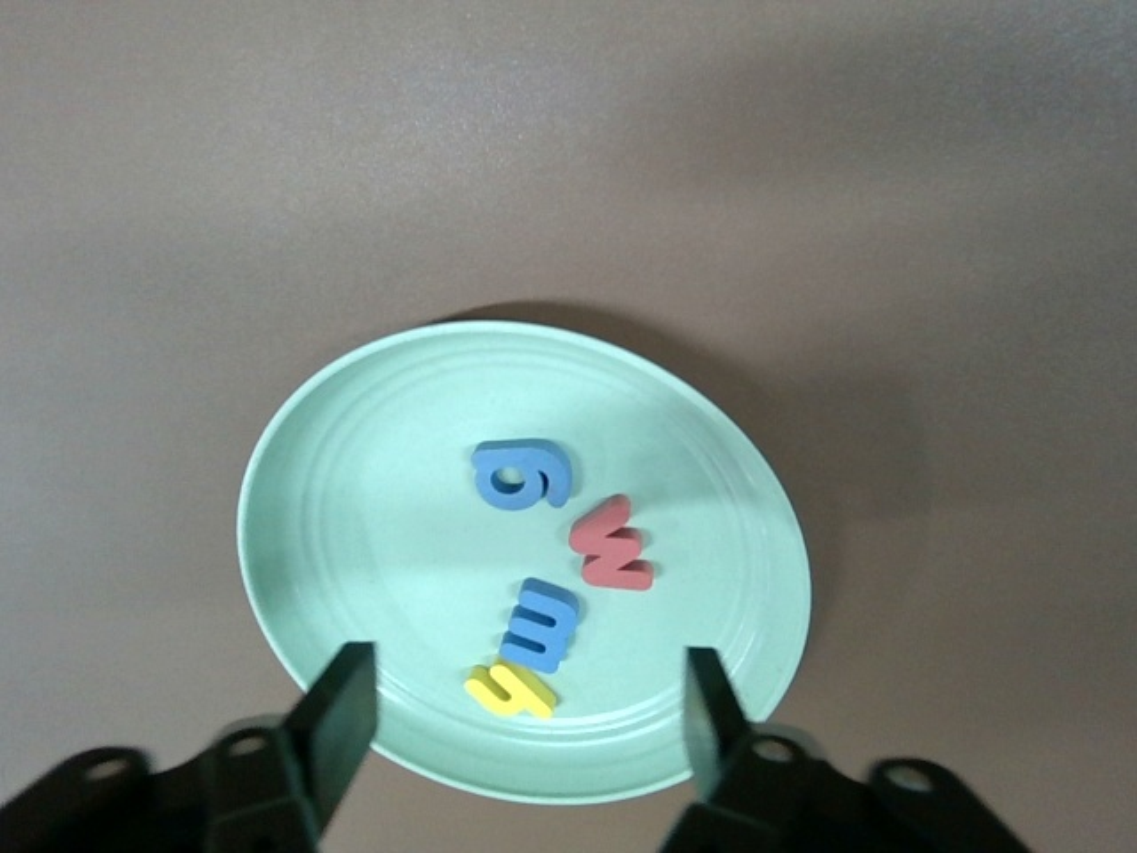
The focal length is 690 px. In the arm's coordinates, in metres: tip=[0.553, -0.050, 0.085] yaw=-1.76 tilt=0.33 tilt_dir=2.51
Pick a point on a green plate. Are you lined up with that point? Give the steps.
Green plate: at (368, 537)
Spot straight below the gripper: (578, 522)
Error right in the image ≈ -0.082 m
Error up in the image ≈ -0.014 m
Image right, in the arm's axes = (cos(yaw), sin(yaw)) = (cos(-1.76), sin(-1.76)) = (-0.188, -0.982)
Image up, in the arm's axes = (-sin(yaw), cos(yaw)) = (0.982, -0.188)
Move = error right · image right + error up · image up = -0.082 · (-0.188, -0.982) + (-0.014) · (0.982, -0.188) = (0.002, 0.083) m
Target = tip + move = (0.553, -0.050) + (0.002, 0.083) = (0.555, 0.033) m
Length of the move = √(0.002² + 0.083²) = 0.083 m
Lined up (within 0.02 m)? 0.083 ≥ 0.02, so no
